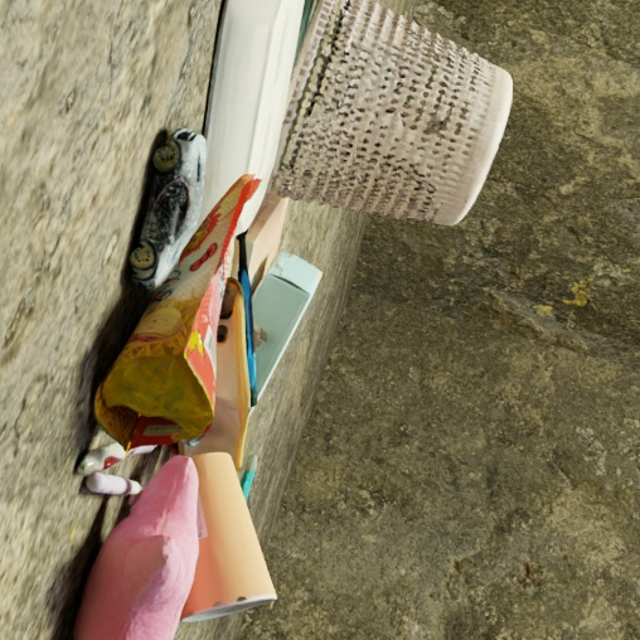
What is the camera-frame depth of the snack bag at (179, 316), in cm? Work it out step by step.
Opposite edges: (259, 179), (105, 432)
Physical size parallel to the image plane ~ 20.1 cm
Apparent size = sqrt((259 - 105)**2 + (432 - 179)**2) = 296 px
Focal length ~ 1160 px
Distance from the camera = focal length * physical size / apparent size = 1160 * 20.1 / 296 = 78.8 cm
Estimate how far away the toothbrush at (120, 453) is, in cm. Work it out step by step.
Opposite edges: (75, 469), (201, 437)
Physical size parallel to the image plane ~ 9.1 cm
Apparent size = sqrt((201 - 75)**2 + (469 - 437)**2) = 130 px
Distance from the camera = focal length * physical size / apparent size = 1160 * 9.1 / 130 = 81.2 cm
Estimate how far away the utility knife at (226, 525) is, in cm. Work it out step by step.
Opposite edges: (221, 451), (211, 618)
Physical size parallel to the image plane ~ 15.0 cm
Apparent size = sqrt((221 - 211)**2 + (618 - 451)**2) = 167 px
Distance from the camera = focal length * physical size / apparent size = 1160 * 15.0 / 167 = 104.2 cm
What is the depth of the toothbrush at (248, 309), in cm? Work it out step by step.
Opposite edges: (240, 234), (257, 403)
Physical size parallel to the image plane ~ 14.9 cm
Apparent size = sqrt((257 - 240)**2 + (403 - 234)**2) = 170 px
Distance from the camera = focal length * physical size / apparent size = 1160 * 14.9 / 170 = 101.7 cm
